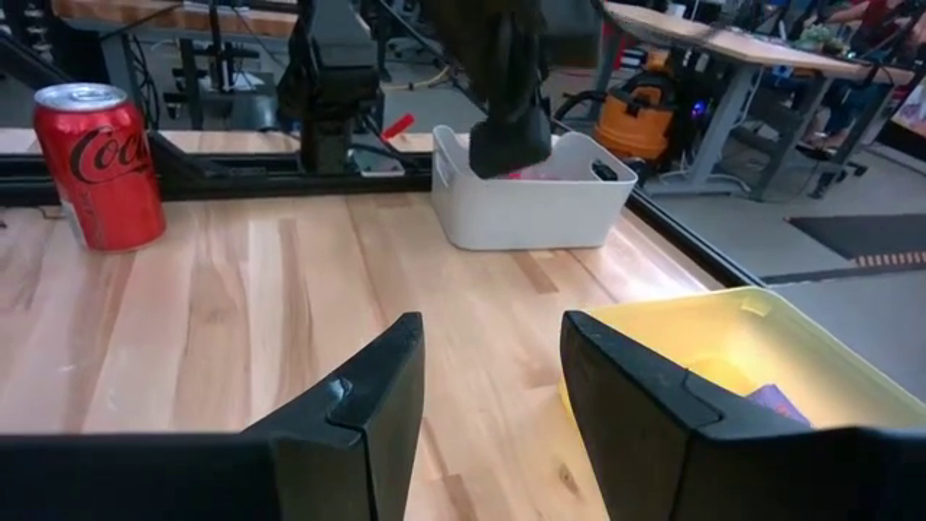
depth of the red soda can
Tell me briefly.
In this image, the depth of the red soda can is roughly 33.0 centimeters.
Please tell me how long the red soda can is. Tell me briefly.
The physical length of the red soda can comes to roughly 12.8 centimeters.
